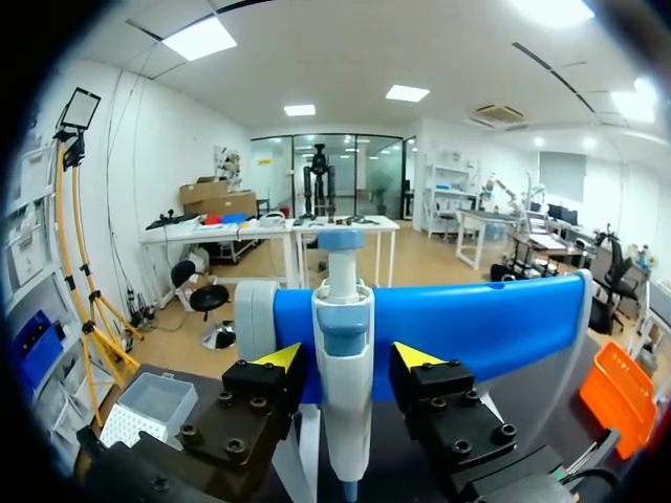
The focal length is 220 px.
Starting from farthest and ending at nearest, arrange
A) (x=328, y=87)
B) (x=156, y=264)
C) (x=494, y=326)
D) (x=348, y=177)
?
1. (x=348, y=177)
2. (x=328, y=87)
3. (x=156, y=264)
4. (x=494, y=326)

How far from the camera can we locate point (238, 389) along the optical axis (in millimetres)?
69

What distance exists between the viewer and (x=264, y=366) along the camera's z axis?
0.080 meters

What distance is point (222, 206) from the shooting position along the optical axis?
250.0cm

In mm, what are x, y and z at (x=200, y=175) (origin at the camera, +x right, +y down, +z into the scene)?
(-2301, -1374, 2763)

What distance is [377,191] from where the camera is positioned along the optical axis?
549.0 cm

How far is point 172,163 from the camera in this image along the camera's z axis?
1.997 meters

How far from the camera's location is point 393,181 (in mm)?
5410

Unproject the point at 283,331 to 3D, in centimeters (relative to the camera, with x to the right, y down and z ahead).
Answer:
(-3.2, 3.5, 10.7)

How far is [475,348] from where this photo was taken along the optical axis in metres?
0.115

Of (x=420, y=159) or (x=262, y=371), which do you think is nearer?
(x=262, y=371)

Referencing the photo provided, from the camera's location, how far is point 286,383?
79 mm

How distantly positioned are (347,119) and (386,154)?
1.334 m

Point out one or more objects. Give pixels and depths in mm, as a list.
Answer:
- blue stand (493,326): 114 mm
- pipette (343,420): 84 mm

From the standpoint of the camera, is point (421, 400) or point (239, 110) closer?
point (421, 400)

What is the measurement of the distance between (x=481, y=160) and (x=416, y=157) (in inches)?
58.96

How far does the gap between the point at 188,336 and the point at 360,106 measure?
14.853 feet

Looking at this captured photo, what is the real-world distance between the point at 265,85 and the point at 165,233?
2.560m
